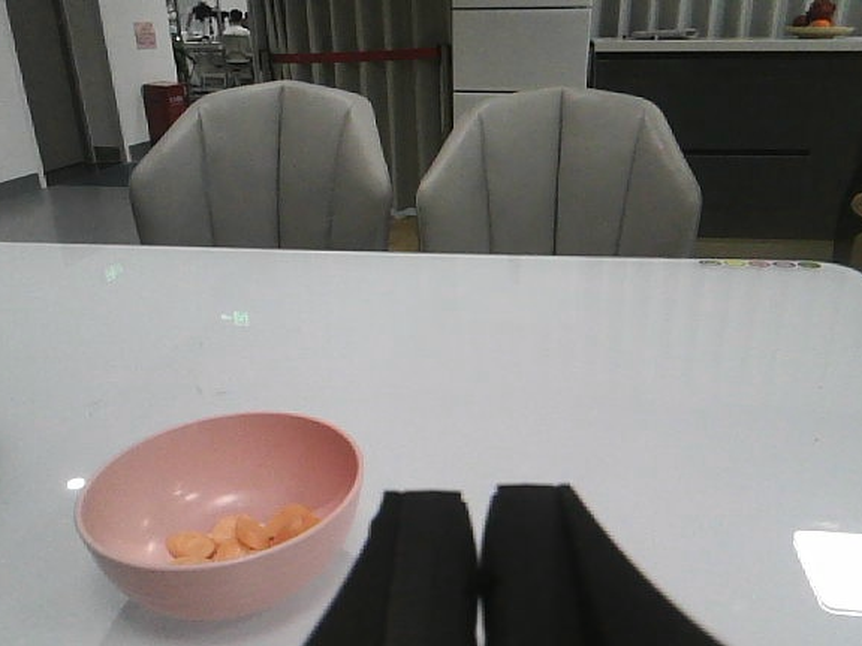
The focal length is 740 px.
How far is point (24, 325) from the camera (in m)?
0.71
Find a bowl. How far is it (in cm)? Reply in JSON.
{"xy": [201, 471], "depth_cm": 40.6}
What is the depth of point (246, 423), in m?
0.42
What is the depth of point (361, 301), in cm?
77.4
